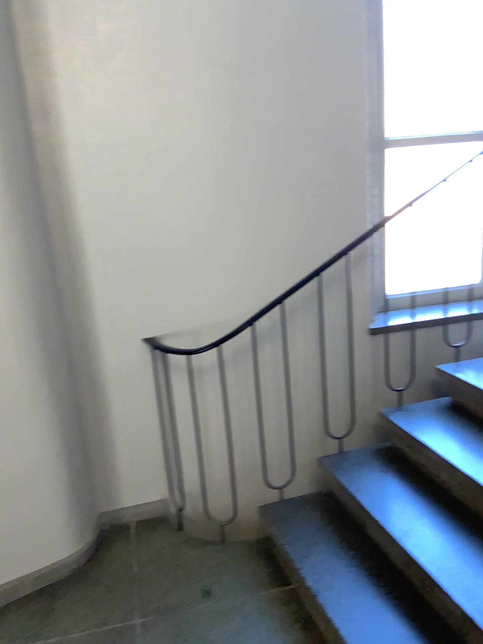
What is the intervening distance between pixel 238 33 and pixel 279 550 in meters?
2.15

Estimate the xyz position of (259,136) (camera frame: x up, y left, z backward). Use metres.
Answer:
(0.80, -0.08, -2.39)

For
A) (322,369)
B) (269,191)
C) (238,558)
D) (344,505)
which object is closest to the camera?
(344,505)

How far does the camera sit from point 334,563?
78.9 inches

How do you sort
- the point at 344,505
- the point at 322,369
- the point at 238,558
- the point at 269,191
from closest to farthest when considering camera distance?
the point at 344,505
the point at 238,558
the point at 269,191
the point at 322,369

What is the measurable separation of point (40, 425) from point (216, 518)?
107 centimetres

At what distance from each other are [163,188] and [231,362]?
2.87ft

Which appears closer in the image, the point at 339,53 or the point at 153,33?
the point at 153,33

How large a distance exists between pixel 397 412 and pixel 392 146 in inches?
53.9

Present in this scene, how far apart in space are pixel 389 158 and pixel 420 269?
0.63 meters

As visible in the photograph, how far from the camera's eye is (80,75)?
2.17m

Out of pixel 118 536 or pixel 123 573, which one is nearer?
pixel 123 573

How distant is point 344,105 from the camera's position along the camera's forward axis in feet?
8.08

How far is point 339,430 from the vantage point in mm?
2812

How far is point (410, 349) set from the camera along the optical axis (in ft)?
9.28

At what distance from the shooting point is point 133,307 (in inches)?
96.0

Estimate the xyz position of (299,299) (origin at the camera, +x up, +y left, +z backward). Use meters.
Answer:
(0.08, -0.29, -2.61)

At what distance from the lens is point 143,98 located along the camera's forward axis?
225cm

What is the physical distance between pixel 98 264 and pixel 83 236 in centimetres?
14

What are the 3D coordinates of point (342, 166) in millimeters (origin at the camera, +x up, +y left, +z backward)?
(699, -478, -2518)

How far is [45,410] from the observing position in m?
2.20

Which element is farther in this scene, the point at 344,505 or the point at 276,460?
the point at 276,460

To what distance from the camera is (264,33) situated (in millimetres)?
2305
